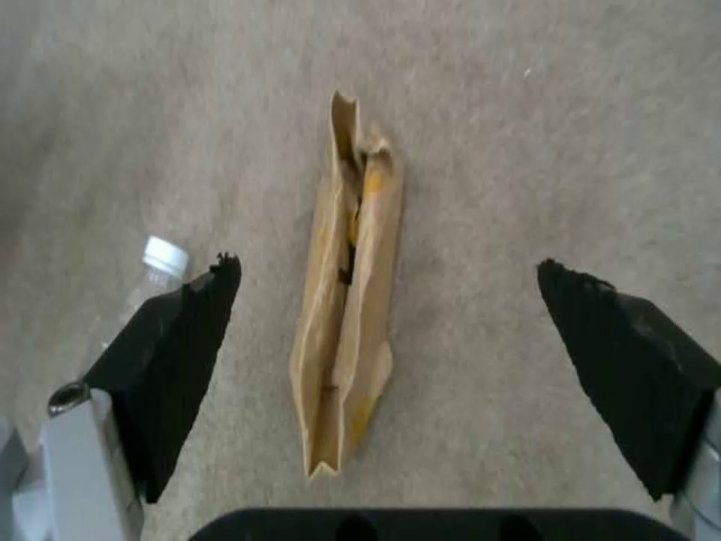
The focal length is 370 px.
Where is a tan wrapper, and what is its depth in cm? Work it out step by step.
Position in the image: (345, 300)
Endpoints: (305, 281), (392, 295)
Apparent size = sqrt((392 - 305)^2 + (295 - 281)^2) = 88 px
True size ≈ 6.6 cm
Depth = focal length * true size / apparent size = 370 * 6.6 / 88 = 27.8 cm
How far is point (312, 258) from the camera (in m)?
0.28
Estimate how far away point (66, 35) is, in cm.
40.8
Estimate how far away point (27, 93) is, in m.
0.40
